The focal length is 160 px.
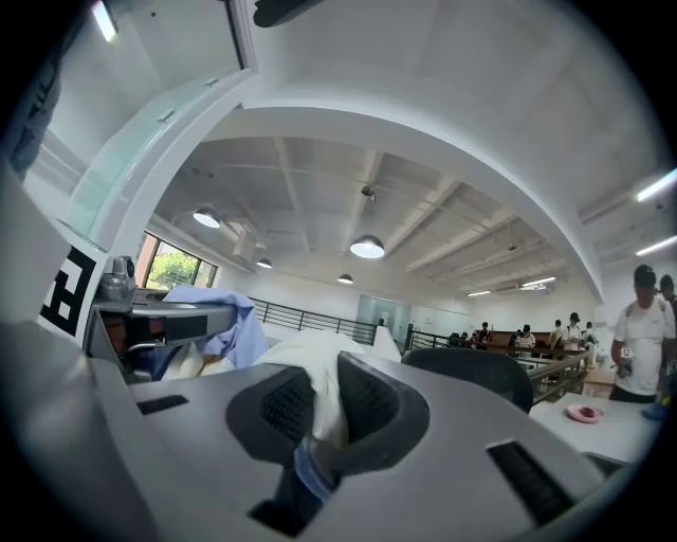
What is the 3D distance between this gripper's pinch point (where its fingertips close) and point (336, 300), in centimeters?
612.3

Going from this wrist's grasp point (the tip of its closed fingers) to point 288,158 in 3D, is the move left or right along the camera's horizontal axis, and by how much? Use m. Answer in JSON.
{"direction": "left", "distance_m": 0.837}

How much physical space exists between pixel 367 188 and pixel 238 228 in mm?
2992

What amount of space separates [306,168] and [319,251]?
3.770 meters

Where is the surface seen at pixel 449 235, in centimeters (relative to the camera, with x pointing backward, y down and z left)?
(-382.0, -103.1, -309.0)

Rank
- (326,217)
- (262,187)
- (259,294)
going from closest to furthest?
1. (262,187)
2. (326,217)
3. (259,294)

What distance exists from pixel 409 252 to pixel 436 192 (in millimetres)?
2889

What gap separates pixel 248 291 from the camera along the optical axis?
590.6 centimetres

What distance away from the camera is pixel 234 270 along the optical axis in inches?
221.31

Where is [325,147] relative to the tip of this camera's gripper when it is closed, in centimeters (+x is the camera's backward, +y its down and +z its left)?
(-215.4, -214.0, 18.6)

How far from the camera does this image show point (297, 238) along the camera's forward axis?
543.9 centimetres

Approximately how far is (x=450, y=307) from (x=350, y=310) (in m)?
4.587

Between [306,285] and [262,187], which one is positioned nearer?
[262,187]

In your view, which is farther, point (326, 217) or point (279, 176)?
point (326, 217)

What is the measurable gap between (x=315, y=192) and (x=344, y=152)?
47.13 inches

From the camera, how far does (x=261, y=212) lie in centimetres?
422.3

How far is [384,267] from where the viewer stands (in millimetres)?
6411

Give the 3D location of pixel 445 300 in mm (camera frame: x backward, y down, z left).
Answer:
(-6338, 1226, -4907)

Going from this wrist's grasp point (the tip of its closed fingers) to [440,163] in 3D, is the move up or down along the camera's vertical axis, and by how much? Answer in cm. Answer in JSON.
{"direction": "up", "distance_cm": 71.3}

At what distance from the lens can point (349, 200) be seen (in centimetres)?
342.9

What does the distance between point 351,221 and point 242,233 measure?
8.786ft

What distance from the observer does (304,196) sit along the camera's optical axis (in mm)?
3512

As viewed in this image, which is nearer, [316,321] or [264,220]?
[264,220]

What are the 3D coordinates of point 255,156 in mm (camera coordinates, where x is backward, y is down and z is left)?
(-2381, -2161, 1505)

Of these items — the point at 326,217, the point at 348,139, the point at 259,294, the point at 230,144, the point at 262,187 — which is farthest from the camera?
the point at 259,294

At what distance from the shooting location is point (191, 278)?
166.59 inches

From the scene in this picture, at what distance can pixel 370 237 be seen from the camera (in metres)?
2.175
